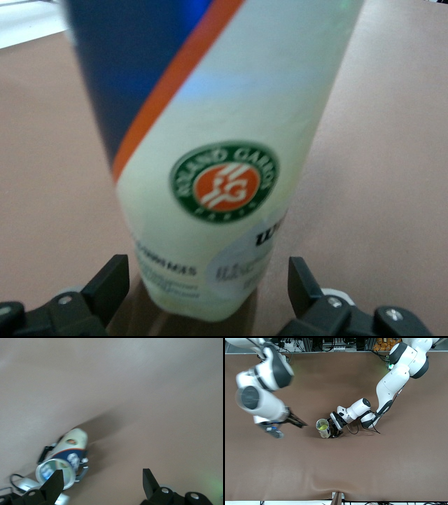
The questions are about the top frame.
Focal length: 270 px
lateral correction for the can at (217,154) = Right by 0.9 centimeters
